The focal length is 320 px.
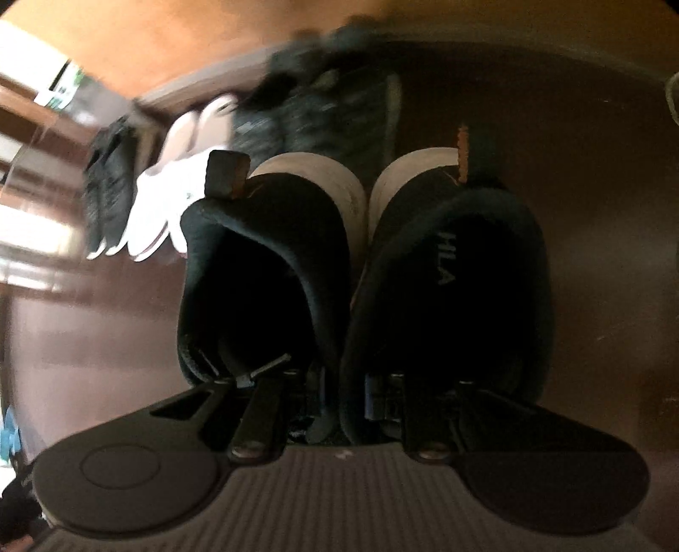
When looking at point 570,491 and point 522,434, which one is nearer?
point 570,491

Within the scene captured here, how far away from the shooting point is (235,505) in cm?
4.2

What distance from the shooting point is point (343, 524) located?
40 millimetres

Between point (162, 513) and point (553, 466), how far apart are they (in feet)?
0.24

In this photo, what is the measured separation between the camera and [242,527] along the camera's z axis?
0.124 ft

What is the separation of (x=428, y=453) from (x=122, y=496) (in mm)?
62

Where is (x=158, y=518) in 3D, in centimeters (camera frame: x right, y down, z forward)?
(-3.1, 3.8, 3.5)

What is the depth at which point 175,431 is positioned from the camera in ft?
0.20

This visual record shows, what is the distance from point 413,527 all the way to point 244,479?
0.03 meters

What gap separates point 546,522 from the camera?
0.109ft

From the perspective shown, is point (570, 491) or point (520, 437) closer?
point (570, 491)

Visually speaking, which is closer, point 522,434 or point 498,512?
point 498,512

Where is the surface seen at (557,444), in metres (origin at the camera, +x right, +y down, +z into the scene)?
(0.049, 0.036, 0.053)

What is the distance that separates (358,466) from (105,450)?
5.6 centimetres

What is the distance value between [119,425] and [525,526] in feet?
0.29

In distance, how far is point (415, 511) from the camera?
42 millimetres

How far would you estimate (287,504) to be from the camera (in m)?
0.04

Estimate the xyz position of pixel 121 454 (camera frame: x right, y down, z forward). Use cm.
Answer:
(-4.8, 3.6, 4.8)

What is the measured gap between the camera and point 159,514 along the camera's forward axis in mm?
36

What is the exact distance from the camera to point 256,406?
7.7cm
